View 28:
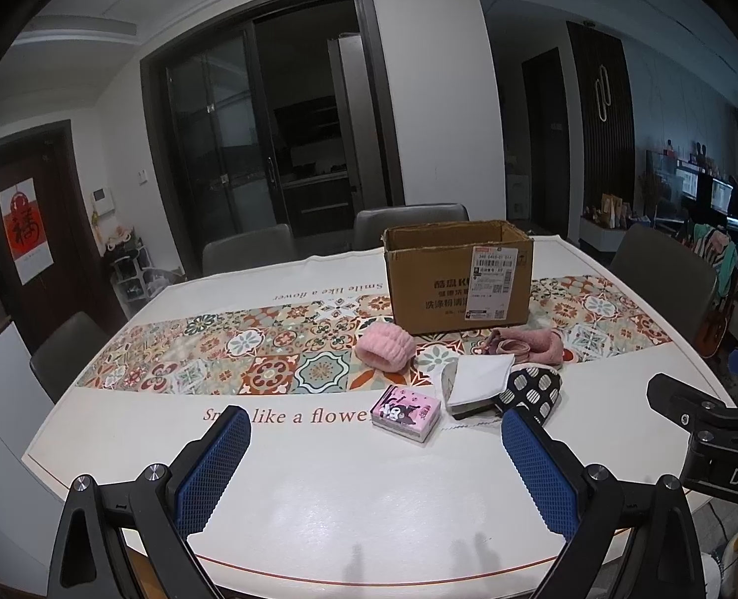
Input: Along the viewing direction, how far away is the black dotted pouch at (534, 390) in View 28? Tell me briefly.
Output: Roughly 0.316 m.
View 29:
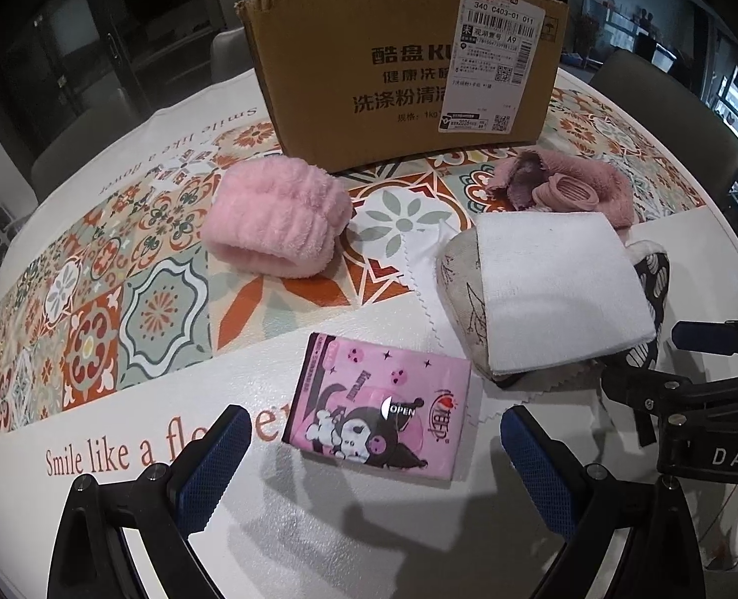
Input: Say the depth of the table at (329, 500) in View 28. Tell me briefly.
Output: Looks like 0.271 m.
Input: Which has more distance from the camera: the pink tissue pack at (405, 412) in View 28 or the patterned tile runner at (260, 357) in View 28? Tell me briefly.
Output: The patterned tile runner.
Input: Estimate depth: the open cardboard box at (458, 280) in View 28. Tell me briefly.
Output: 0.453 m from the camera.
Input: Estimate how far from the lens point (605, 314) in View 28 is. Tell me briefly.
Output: It's 0.463 m away.
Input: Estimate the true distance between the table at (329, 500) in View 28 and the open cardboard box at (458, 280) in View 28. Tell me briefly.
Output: It comes to 0.352 m.
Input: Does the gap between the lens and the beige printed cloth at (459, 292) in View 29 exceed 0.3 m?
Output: No
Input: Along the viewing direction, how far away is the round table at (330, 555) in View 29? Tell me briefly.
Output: Roughly 0.105 m.
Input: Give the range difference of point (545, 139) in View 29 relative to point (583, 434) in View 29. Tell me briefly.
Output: It's 0.128 m deeper.
